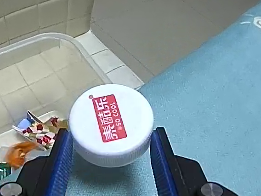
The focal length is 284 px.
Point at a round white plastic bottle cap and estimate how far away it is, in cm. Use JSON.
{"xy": [111, 128], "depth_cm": 12.1}
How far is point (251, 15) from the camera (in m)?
0.276
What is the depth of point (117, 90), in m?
0.134
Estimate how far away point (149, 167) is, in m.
0.155
